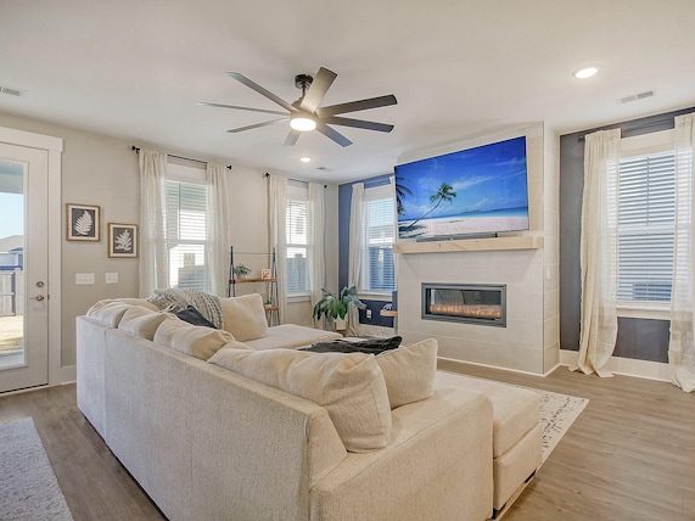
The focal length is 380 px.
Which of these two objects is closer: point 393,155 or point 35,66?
point 35,66

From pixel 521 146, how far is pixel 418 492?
3.84 metres

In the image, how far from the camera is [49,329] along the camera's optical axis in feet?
13.2

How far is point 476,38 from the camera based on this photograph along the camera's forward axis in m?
2.48

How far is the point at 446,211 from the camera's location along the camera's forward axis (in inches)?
186

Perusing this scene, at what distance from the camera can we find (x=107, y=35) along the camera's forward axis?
8.20 feet

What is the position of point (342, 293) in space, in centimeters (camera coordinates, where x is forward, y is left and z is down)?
(634, 7, 56)

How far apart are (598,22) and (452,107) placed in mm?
1449

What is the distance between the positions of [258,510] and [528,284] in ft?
12.2

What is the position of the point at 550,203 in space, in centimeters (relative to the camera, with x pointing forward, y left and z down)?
(418, -228, -63)

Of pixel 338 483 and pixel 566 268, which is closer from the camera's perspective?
pixel 338 483

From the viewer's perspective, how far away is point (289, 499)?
3.61ft

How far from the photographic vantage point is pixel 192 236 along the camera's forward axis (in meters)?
5.10

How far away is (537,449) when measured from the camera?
2060 mm

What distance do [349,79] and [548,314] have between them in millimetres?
3183

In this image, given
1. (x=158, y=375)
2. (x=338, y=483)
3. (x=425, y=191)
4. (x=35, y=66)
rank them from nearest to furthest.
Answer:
(x=338, y=483) → (x=158, y=375) → (x=35, y=66) → (x=425, y=191)

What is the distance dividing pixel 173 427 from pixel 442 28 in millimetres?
2674

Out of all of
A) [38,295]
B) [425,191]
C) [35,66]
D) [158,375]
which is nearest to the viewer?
[158,375]

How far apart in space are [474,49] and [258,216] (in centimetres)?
396

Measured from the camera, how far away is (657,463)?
89.2 inches

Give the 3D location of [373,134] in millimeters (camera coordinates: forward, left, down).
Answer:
(4375, -301, -1454)

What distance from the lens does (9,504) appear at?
201 centimetres

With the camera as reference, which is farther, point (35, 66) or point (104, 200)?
point (104, 200)
